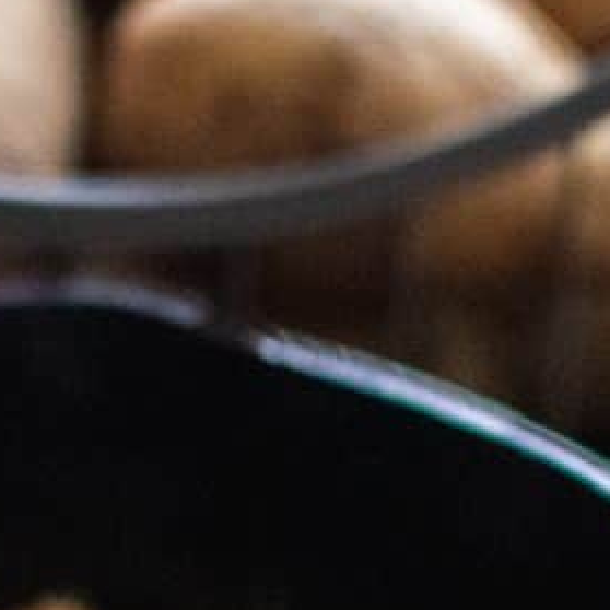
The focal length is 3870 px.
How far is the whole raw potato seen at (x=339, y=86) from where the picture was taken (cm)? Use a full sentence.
The distance from the camera to the whole raw potato seen at (x=339, y=86) is 60.5 cm.
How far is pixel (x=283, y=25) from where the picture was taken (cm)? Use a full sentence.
The distance from the camera to pixel (x=283, y=25) is 60.8 cm.
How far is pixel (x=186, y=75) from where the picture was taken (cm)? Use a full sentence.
The distance from the camera to pixel (x=186, y=75) is 61.5 cm.
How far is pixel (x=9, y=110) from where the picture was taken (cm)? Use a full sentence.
The distance from the camera to pixel (x=9, y=110) is 60.4 cm.
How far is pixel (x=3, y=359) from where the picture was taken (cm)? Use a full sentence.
The distance from the camera to pixel (x=3, y=359) is 54.0 cm.
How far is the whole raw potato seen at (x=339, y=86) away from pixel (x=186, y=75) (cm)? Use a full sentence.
As the crow flies, the whole raw potato seen at (x=339, y=86) to pixel (x=186, y=75) is 2.6 cm.
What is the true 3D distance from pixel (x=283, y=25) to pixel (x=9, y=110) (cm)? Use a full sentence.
Measured in 3D, the distance from pixel (x=283, y=25) to pixel (x=9, y=110) is 4.5 cm.
